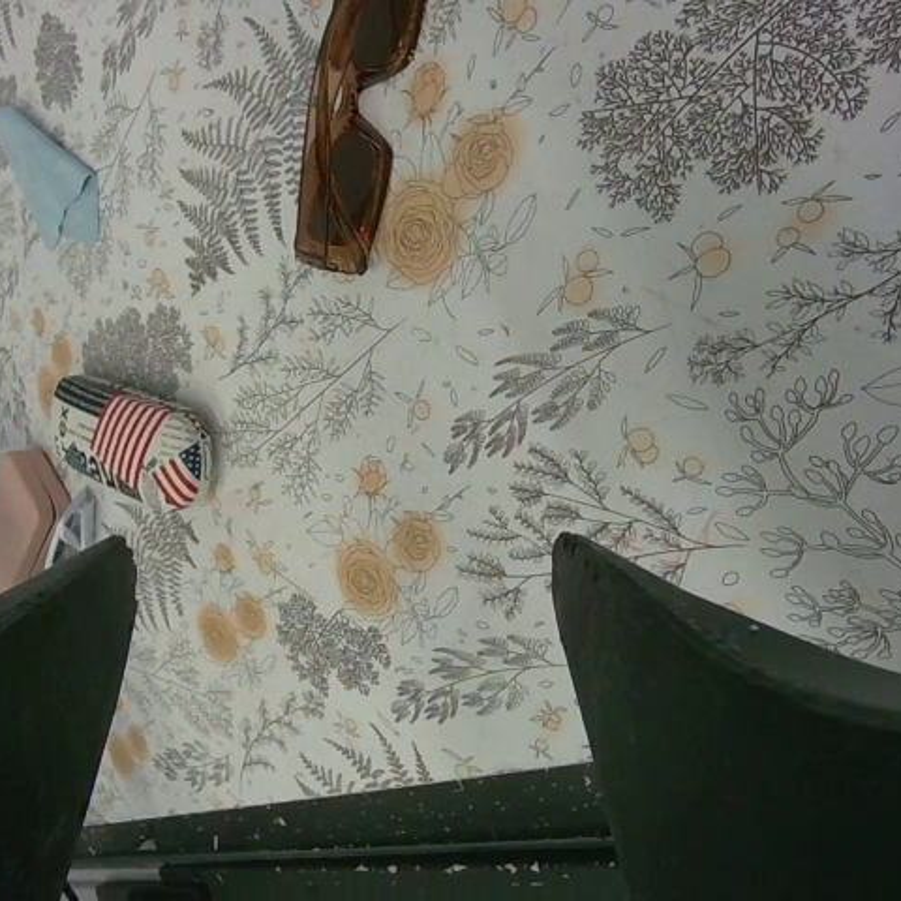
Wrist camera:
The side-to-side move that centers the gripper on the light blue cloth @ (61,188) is 19.1 centimetres to the left.
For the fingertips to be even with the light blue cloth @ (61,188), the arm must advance 37.7 centimetres.
